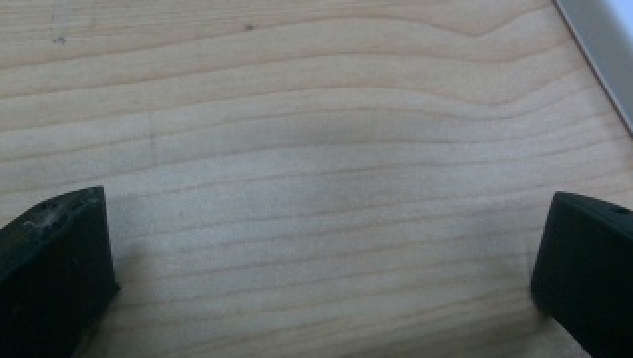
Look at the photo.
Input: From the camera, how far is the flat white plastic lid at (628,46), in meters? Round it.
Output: 0.13
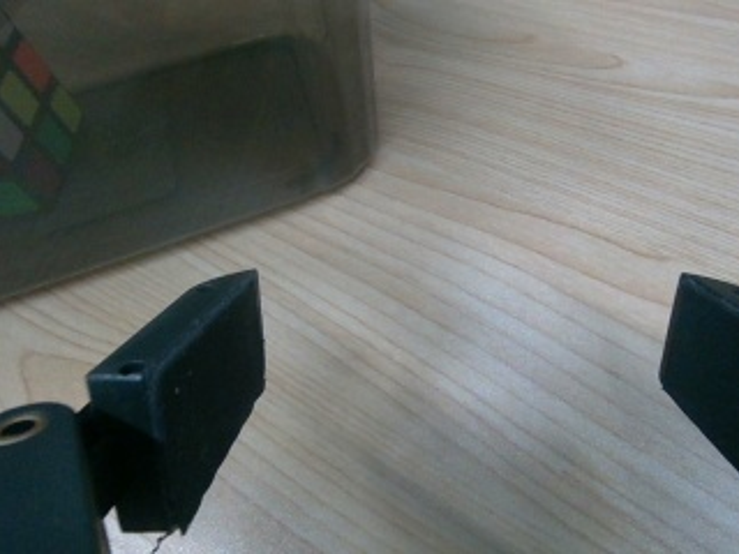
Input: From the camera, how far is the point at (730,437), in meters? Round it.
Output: 0.07
